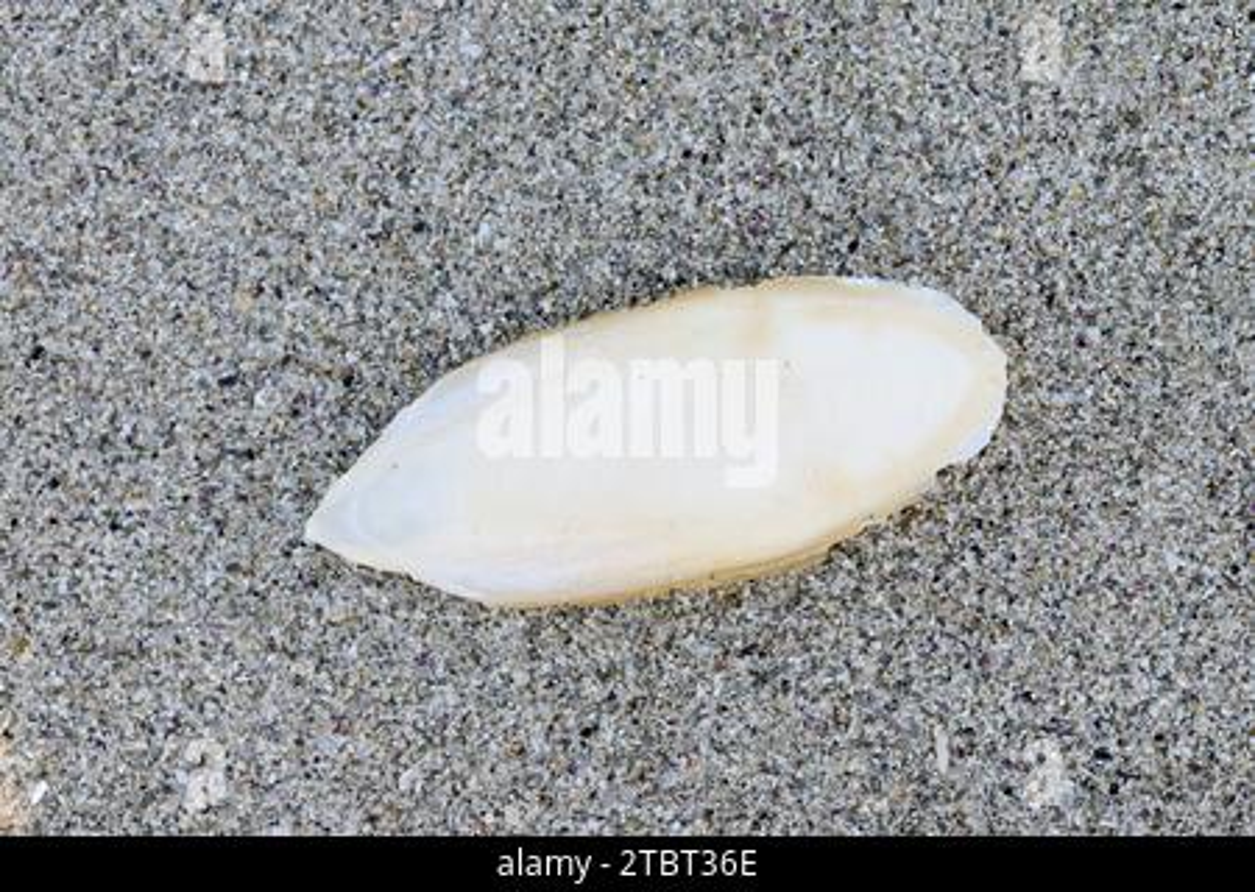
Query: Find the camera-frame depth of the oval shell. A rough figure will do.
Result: ~24 centimeters
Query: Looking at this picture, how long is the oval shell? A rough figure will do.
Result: ~6 centimeters
